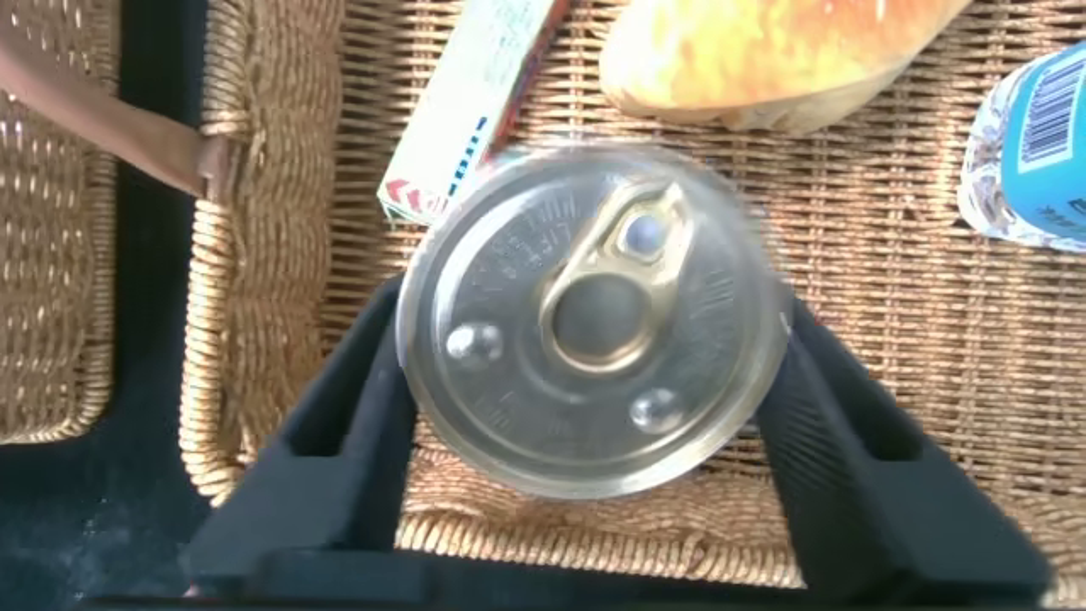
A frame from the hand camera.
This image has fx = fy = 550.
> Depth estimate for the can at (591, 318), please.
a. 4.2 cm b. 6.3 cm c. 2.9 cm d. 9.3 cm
d. 9.3 cm
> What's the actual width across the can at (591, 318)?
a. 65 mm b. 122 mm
a. 65 mm
